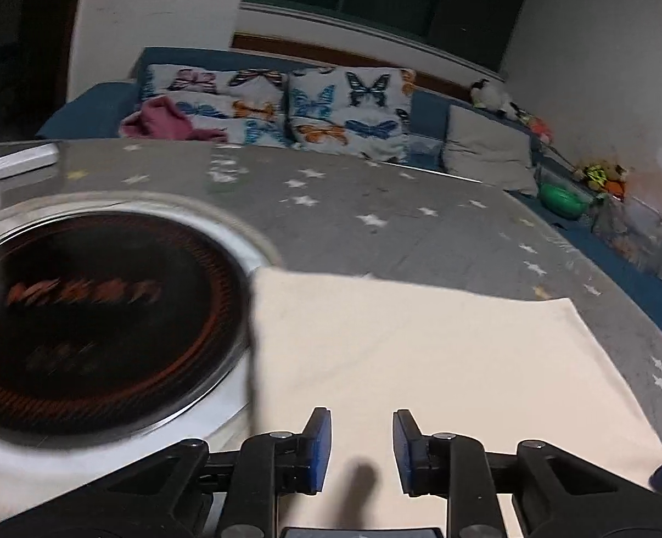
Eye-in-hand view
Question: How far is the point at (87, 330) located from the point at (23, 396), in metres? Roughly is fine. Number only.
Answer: 0.06

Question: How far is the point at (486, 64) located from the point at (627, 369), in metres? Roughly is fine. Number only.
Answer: 3.10

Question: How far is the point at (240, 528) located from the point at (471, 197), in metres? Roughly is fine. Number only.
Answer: 0.58

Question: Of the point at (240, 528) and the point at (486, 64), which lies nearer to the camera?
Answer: point at (240, 528)

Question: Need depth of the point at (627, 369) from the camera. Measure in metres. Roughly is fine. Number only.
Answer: 0.29

